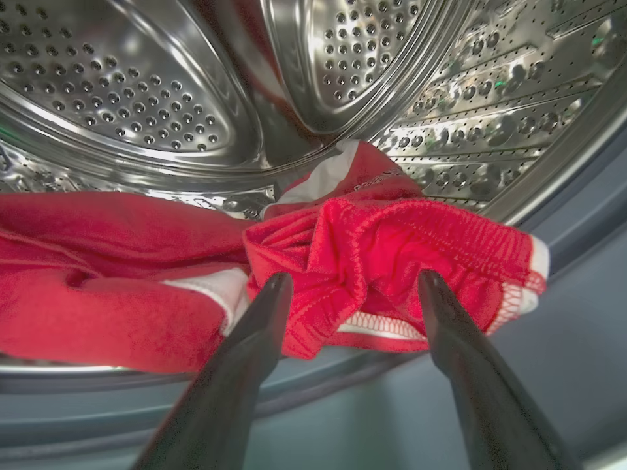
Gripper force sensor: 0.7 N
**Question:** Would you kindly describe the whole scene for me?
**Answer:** The view looks into a shiny metal drum with many small holes, like that of a washing machine or dryer. Red fabric with white parts lies across the bottom of the drum and its grey rim. Two dark gripper fingers reach in from the lower edge of the photo.

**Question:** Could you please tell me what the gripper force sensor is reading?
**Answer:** 0.7 N

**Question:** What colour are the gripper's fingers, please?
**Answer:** Dark grey or black

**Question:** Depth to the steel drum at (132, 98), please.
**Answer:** 33.6 cm

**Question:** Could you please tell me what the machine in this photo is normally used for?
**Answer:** Washing or drying laundry

